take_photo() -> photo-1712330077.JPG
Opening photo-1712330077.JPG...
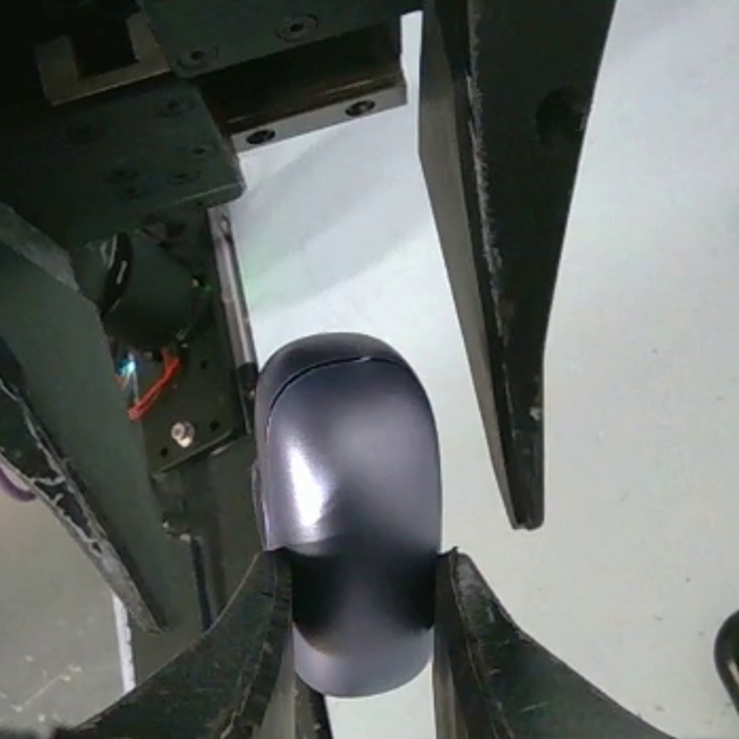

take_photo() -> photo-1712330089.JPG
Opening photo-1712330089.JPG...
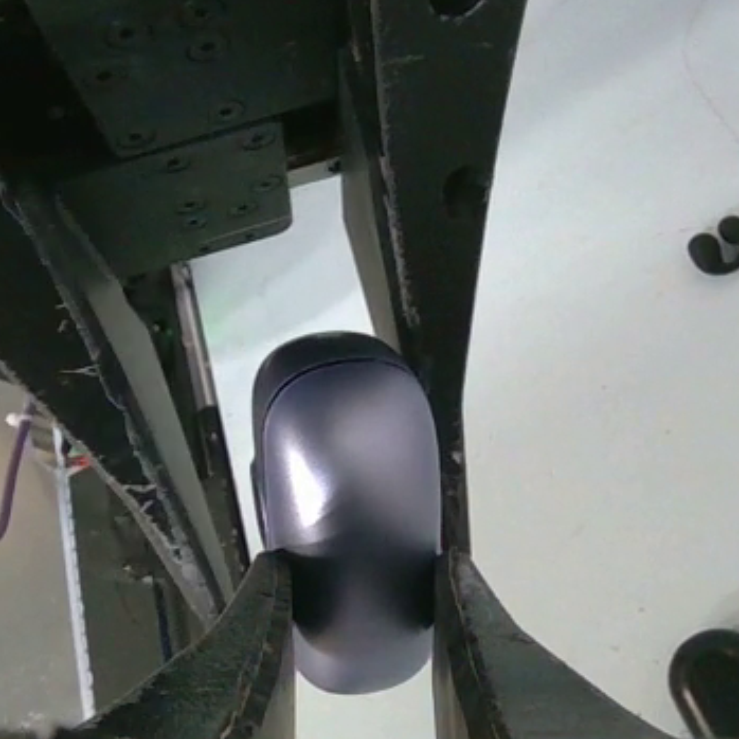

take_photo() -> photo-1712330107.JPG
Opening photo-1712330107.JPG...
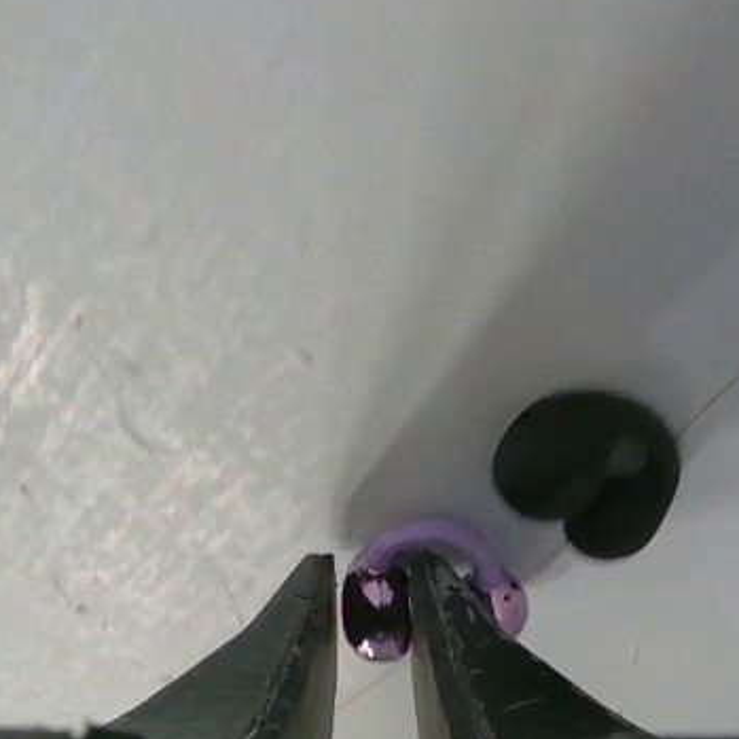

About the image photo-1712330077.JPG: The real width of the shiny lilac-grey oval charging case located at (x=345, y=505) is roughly 2.9cm.
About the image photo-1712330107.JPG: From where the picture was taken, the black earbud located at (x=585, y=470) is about 12.0cm away.
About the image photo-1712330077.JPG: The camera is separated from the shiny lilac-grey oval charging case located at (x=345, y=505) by 13.4cm.
